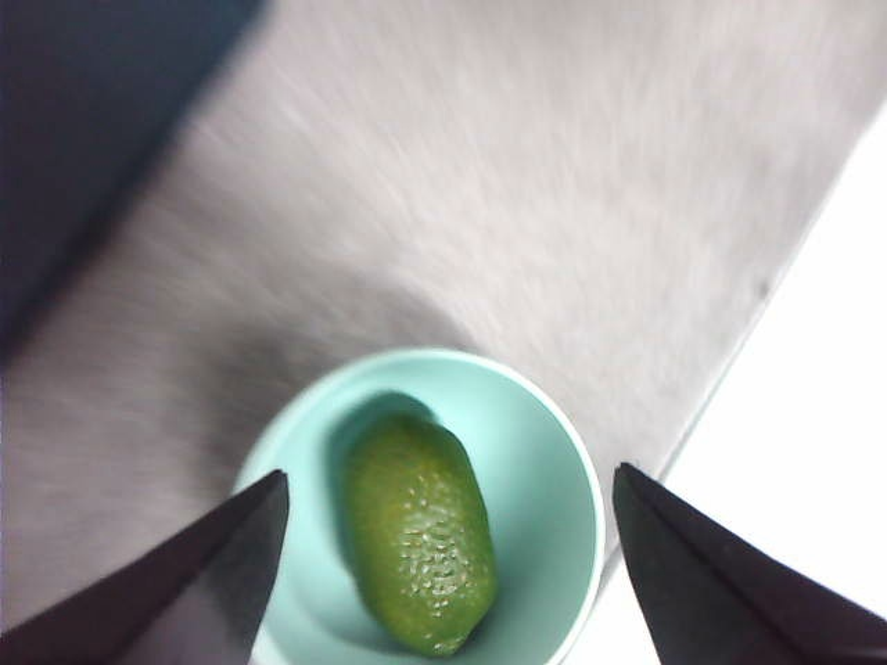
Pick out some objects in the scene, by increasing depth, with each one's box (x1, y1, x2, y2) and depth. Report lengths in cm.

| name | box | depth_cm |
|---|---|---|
| green avocado | [344, 414, 498, 657] | 20.5 |
| light green bowl | [237, 349, 604, 665] | 23.2 |

